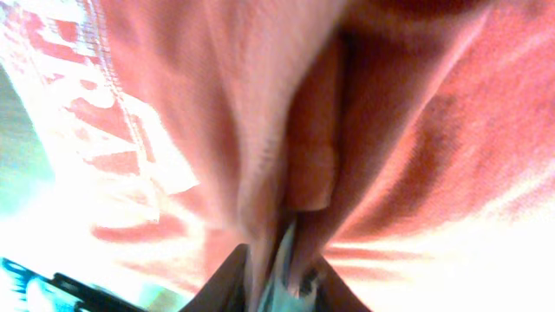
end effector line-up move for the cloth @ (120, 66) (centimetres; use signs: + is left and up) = [+7.8, +5.3]
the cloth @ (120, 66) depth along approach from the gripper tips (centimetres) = 7.4
